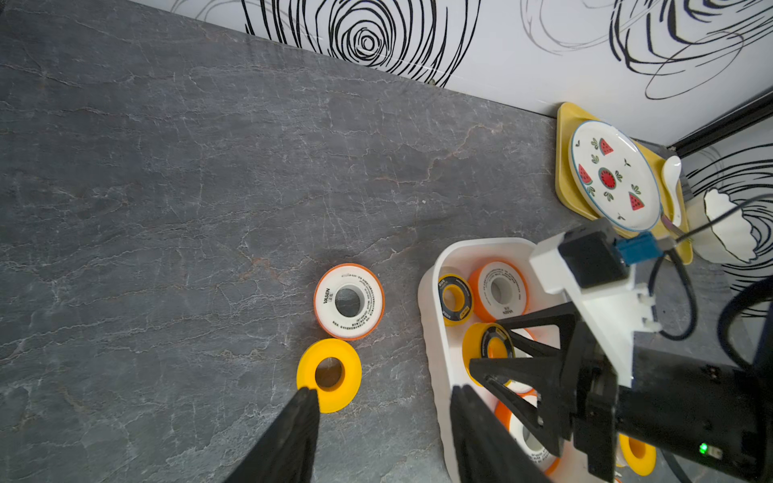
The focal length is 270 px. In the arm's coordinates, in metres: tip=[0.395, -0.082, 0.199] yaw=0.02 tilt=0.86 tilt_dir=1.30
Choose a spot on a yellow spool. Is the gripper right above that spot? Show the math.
Yellow spool: pixel (336, 396)
Where the gripper would land: (322, 366)
Gap right in the picture ≈ 0.012 m
Gap up in the picture ≈ -0.022 m
Picture right, in the arm's axes = (cos(yaw), sin(yaw)) = (cos(0.02), sin(0.02)) = (1.000, 0.020)
Picture up, in the arm's axes = (-sin(yaw), cos(yaw)) = (-0.020, 1.000)
Move = gap right · picture right + gap up · picture up = 0.012 · (1.000, 0.020) + (-0.022) · (-0.020, 1.000) = (0.012, -0.022) m
Target = tip + move = (0.395, -0.082) + (0.012, -0.022) = (0.407, -0.104) m
Distance to move = √(0.012² + (-0.022)²) = 0.025 m
Lined up (within 0.02 m)? 0.025 ≥ 0.02, so no
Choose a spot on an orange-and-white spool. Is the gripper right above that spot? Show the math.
Orange-and-white spool: pixel (350, 275)
Where the gripper would land: (322, 366)
Gap right in the picture ≈ 0.020 m
Gap up in the picture ≈ 0.082 m
Picture right, in the arm's axes = (cos(yaw), sin(yaw)) = (cos(0.02), sin(0.02)) = (1.000, 0.020)
Picture up, in the arm's axes = (-sin(yaw), cos(yaw)) = (-0.020, 1.000)
Move = gap right · picture right + gap up · picture up = 0.020 · (1.000, 0.020) + 0.082 · (-0.020, 1.000) = (0.018, 0.082) m
Target = tip + move = (0.395, -0.082) + (0.018, 0.082) = (0.413, 0.000) m
Distance to move = √(0.018² + 0.082²) = 0.084 m
Lined up (within 0.02 m)? 0.084 ≥ 0.02, so no
